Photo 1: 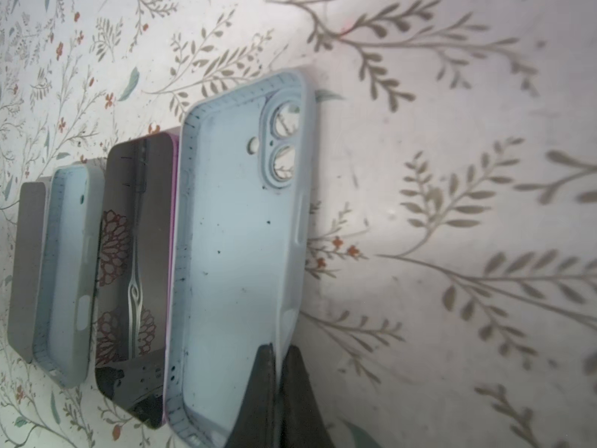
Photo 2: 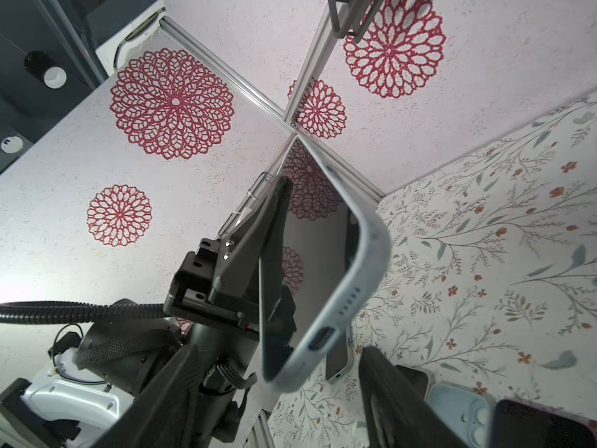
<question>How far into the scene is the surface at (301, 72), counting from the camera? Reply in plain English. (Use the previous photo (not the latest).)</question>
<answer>Looks like 0.102 meters.</answer>
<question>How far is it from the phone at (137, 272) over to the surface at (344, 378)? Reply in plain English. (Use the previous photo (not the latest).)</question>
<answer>Estimated: 0.124 meters.</answer>
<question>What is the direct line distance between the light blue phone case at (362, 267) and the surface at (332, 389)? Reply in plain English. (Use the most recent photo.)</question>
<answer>Around 0.524 meters.</answer>
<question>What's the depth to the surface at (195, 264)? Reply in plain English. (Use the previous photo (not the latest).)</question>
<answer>The depth is 0.127 meters.</answer>
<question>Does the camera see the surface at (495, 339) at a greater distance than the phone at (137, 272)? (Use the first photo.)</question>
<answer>no</answer>
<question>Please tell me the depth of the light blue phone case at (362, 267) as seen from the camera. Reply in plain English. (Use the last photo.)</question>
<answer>It's 0.070 meters away.</answer>
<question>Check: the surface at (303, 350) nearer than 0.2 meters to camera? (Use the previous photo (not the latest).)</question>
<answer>yes</answer>
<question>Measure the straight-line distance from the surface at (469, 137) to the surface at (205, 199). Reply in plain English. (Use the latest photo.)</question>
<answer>Just about 0.710 meters.</answer>
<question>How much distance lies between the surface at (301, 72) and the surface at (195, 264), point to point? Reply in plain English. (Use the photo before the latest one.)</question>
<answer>approx 0.099 meters</answer>
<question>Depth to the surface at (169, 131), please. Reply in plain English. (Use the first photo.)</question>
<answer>The camera is 0.145 meters from the surface at (169, 131).</answer>
